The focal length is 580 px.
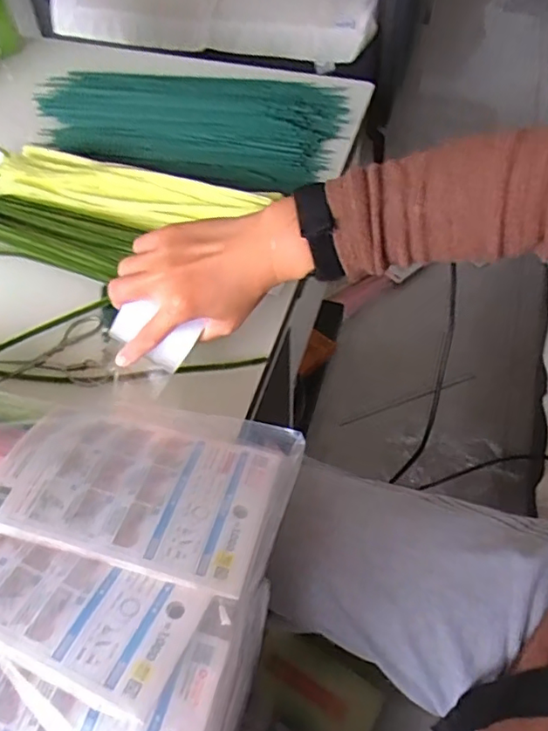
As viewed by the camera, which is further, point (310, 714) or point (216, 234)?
point (310, 714)

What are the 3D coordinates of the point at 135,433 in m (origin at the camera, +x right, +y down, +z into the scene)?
(-0.097, 0.048, 0.408)

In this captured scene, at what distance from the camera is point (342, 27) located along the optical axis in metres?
1.28

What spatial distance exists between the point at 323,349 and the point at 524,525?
1.865 ft

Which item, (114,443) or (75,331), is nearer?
(114,443)

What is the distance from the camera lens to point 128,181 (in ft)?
2.05

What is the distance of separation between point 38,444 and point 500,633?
1.233 feet

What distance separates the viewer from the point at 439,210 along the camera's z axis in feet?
1.17

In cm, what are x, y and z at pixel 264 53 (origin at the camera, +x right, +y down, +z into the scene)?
(-2.1, -72.4, 134.9)

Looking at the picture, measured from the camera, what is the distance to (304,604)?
478 millimetres

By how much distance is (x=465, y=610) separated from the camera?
456mm

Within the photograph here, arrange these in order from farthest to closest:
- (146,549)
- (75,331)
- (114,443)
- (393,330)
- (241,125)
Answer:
(393,330), (241,125), (75,331), (114,443), (146,549)

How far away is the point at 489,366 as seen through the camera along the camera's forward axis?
3.706 ft

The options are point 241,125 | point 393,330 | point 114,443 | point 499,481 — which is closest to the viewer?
point 114,443

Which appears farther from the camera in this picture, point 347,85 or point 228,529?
point 347,85

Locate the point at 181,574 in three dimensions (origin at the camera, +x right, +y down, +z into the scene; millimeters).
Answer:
(-53, 119, 332)

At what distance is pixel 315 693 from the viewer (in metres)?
0.77

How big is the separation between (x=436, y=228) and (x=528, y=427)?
35.44 inches

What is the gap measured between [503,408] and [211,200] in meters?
0.80

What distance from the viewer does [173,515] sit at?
1.174 feet

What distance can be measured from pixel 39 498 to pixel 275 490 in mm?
148

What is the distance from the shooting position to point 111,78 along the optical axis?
82.0 centimetres

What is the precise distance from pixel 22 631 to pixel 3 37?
0.89 metres
